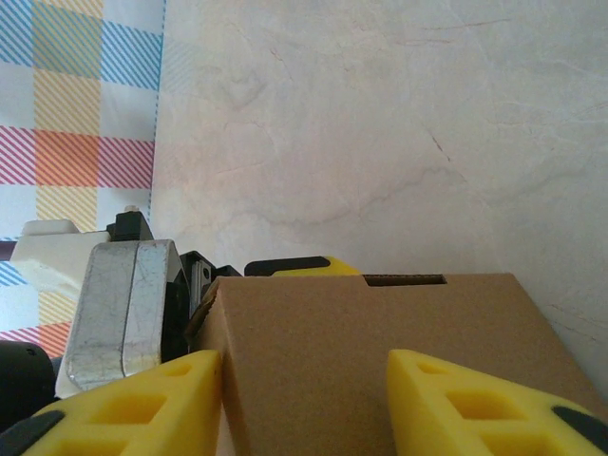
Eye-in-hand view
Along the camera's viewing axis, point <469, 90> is 7.2 inches out.
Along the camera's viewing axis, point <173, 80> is 20.9 inches out.
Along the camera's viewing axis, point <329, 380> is 3.7 inches out.
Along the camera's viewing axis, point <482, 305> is 5.5 inches out.
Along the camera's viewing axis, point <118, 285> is 4.1 inches out.
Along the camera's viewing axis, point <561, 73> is 6.0 inches out.
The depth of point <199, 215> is 18.2 inches.
